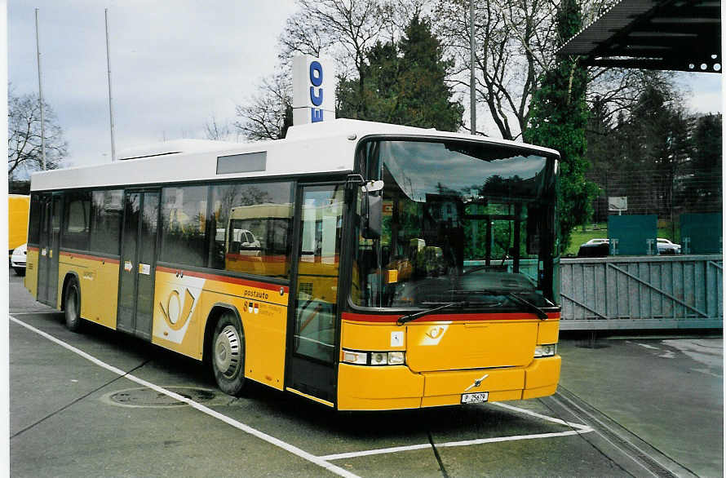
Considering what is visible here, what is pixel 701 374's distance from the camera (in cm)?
1134

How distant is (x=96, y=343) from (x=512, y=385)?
770 cm

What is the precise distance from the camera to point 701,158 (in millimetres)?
29109

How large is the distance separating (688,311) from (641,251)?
2.60 m

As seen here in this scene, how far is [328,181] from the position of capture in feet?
24.5

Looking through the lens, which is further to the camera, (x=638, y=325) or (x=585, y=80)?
(x=585, y=80)

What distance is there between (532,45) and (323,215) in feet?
96.3

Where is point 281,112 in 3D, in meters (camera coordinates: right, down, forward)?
(-4.24, -6.63, 41.53)

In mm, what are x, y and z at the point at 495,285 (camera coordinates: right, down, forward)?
(1232, 436, 7383)

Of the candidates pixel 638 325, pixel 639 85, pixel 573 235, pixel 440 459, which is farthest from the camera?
pixel 639 85

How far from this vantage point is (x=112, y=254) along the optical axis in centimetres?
1208

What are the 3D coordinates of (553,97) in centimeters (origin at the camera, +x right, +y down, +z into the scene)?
(633, -471, 2641)

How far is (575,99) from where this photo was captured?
2633cm

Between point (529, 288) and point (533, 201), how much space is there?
856 mm

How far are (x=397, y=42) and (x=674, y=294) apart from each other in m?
29.9

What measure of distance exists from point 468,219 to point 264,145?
8.53ft

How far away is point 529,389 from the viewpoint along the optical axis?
7.57 meters

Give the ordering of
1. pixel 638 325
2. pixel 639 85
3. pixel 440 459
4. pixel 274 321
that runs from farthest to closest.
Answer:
pixel 639 85
pixel 638 325
pixel 274 321
pixel 440 459

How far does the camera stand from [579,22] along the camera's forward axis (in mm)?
26016

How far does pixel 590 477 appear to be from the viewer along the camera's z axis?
20.9 feet

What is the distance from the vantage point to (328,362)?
7.16 m

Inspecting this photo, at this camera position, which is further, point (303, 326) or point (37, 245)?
point (37, 245)

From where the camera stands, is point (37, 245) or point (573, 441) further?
point (37, 245)
